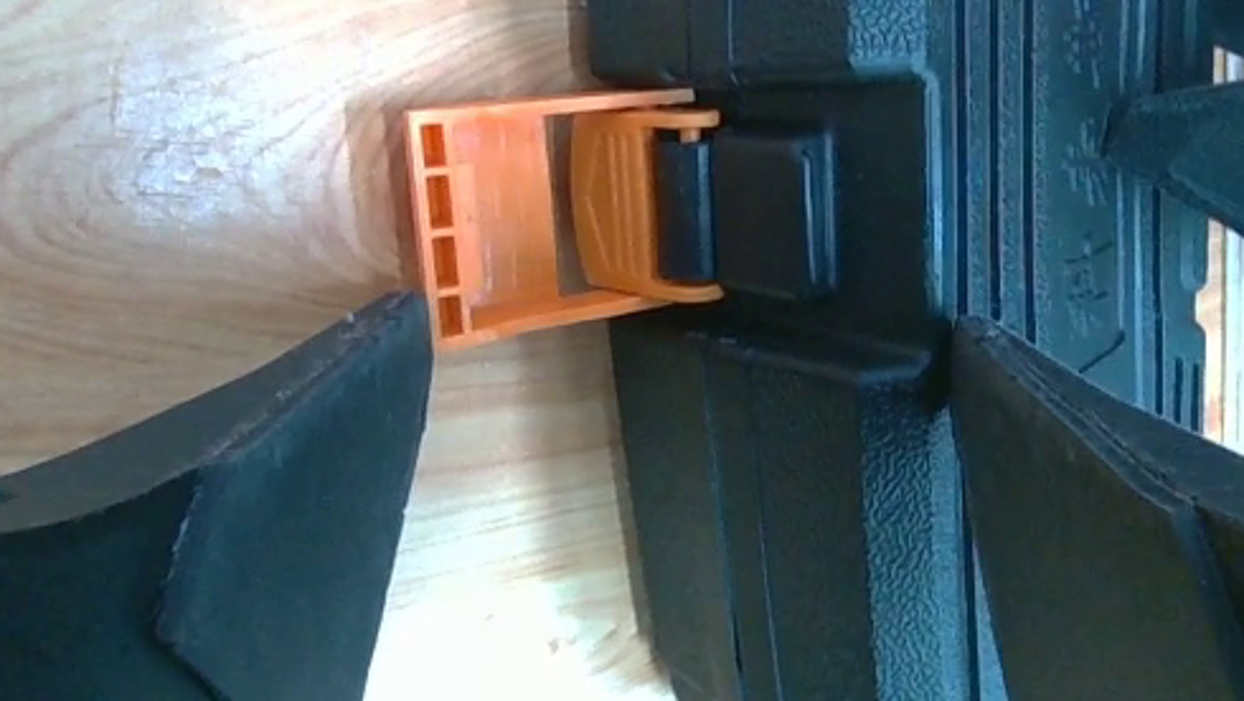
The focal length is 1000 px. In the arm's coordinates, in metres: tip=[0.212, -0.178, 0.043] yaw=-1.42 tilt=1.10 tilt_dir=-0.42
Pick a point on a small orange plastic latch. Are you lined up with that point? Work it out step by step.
Small orange plastic latch: pixel (483, 204)
Spot straight below the gripper: (612, 317)
Offset right in the image ≈ -0.019 m
Offset up in the image ≈ 0.018 m
Image right, in the arm's axes = (cos(yaw), sin(yaw)) = (cos(-1.42), sin(-1.42)) = (0.150, -0.989)
Image up, in the arm's axes = (-sin(yaw), cos(yaw)) = (0.989, 0.150)
Move = offset right · image right + offset up · image up = -0.019 · (0.150, -0.989) + 0.018 · (0.989, 0.150) = (0.015, 0.021) m
Target = tip + move = (0.212, -0.178) + (0.015, 0.021) = (0.227, -0.157) m
Distance to move = √(0.015² + 0.021²) = 0.026 m
Lined up (within 0.02 m)? 0.026 ≥ 0.02, so no
